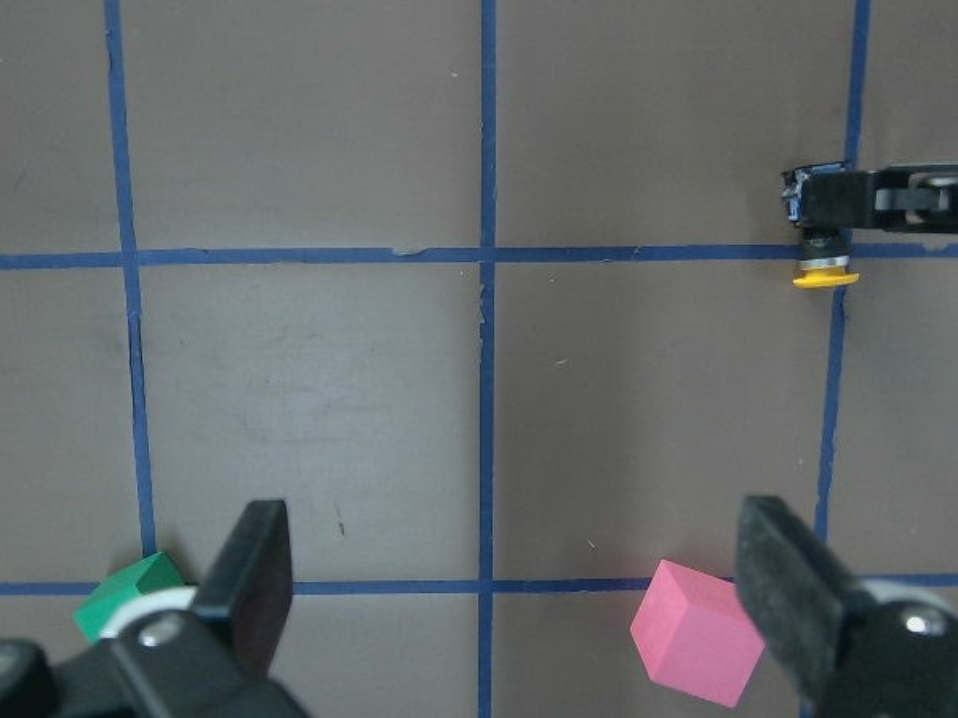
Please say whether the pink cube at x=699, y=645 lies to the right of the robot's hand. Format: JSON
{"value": true}
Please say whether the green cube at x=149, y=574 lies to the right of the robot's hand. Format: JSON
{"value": false}
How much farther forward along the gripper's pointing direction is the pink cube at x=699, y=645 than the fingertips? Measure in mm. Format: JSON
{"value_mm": 277}
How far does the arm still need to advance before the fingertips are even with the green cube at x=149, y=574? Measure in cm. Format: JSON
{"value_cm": 30.3}
